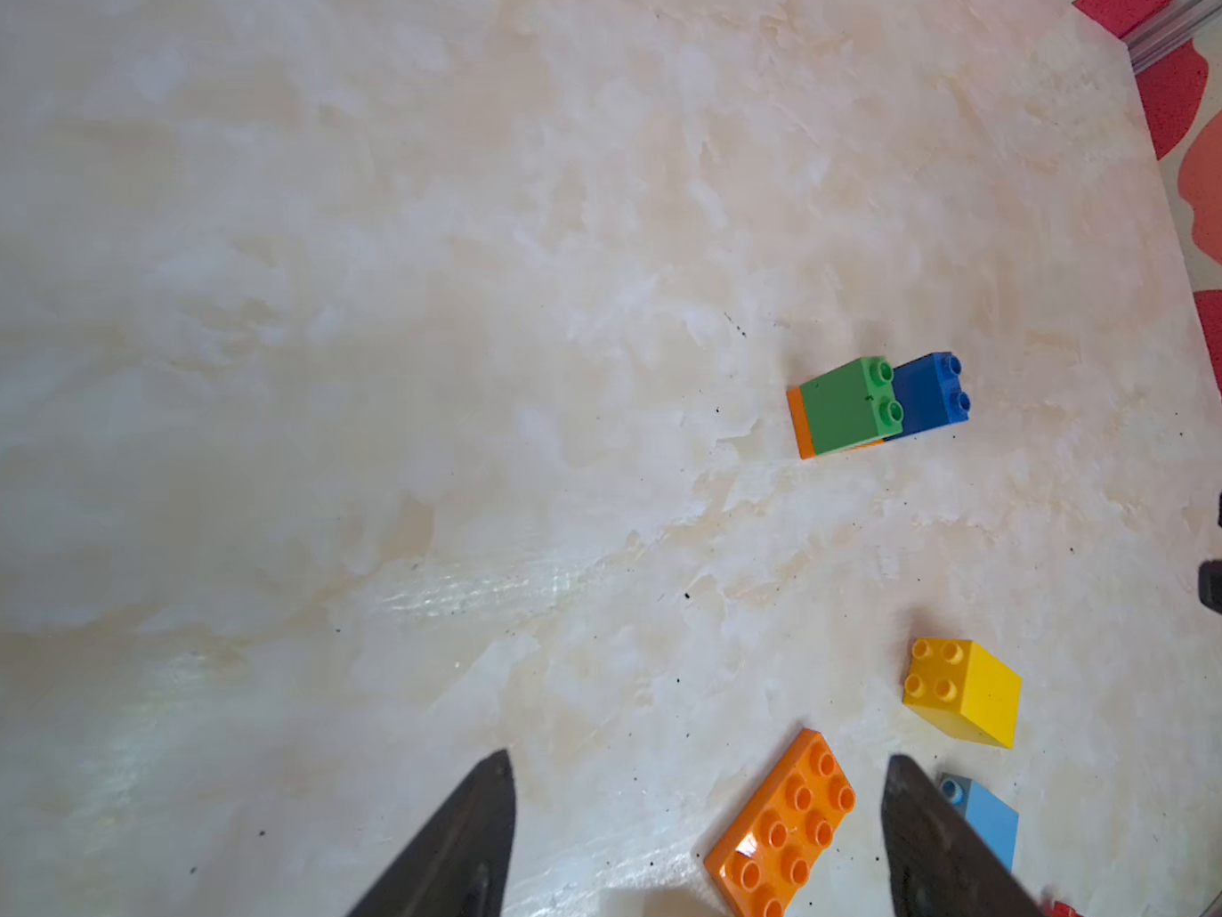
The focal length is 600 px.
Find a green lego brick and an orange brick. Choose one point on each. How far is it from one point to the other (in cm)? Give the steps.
Green lego brick: pixel (855, 414), depth ≈ 25.0 cm
Orange brick: pixel (766, 851), depth ≈ 21.8 cm
Offset across the image ≈ 15.7 cm
Depth offset = 25.0 - 21.8 = 3.2 cm
Straight-line distance = √(offset across the image² + depth offset²) = √(15.7² + 3.2²) = 16.0 cm
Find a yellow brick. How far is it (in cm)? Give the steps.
Position in the image: (962, 688)
Edges: (906, 679), (1019, 699)
Size in pixels = √((1019 - 906)² + (699 - 679)²) = 115 px
Actual size ≈ 5.1 cm
Depth = focal length × actual size / size in pixels = 600 × 5.1 / 115 = 26.6 cm
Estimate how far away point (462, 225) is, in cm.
21.8
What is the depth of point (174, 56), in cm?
18.1
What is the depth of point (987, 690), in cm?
26.9
